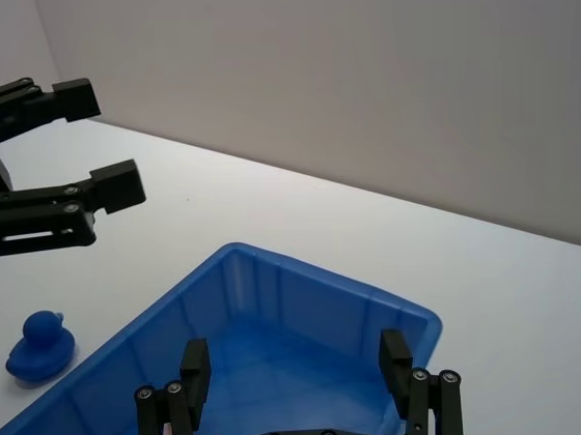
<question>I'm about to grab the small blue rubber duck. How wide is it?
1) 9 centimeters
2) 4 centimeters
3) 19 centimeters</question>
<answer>2)</answer>
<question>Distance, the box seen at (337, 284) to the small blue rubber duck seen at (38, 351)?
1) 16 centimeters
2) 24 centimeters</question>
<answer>2)</answer>
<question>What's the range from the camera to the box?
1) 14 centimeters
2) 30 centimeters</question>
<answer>2)</answer>
